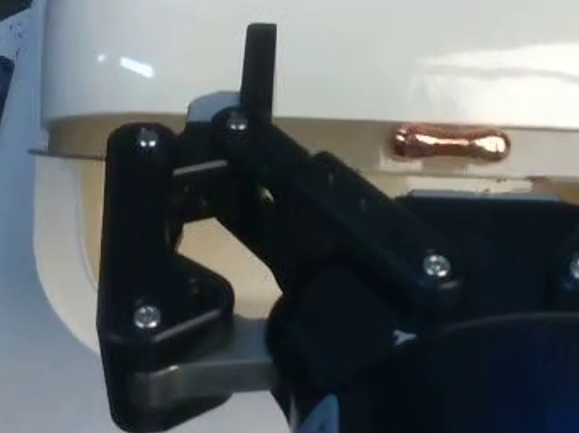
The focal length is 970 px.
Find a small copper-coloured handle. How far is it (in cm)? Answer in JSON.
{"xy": [415, 139], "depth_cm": 35.4}
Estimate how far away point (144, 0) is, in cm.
37.0
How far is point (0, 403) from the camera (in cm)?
62.1
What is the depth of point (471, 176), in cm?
36.2
